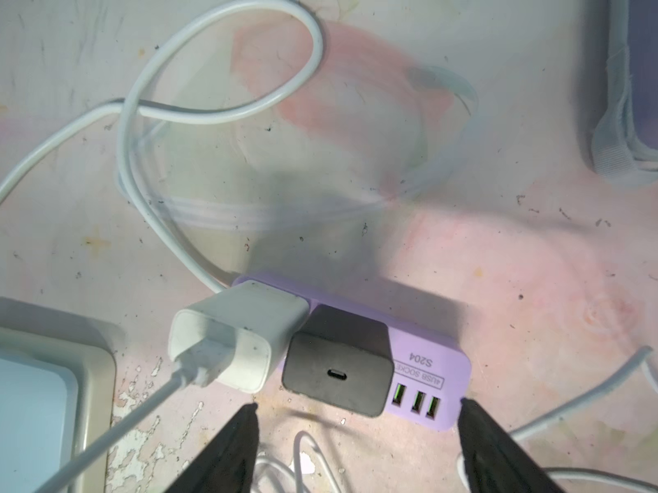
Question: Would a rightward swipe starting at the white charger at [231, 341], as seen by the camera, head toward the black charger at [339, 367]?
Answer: Yes.

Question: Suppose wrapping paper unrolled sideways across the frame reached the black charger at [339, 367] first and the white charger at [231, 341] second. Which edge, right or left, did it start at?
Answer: Right.

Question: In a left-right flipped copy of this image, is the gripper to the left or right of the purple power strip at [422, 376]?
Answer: Right.

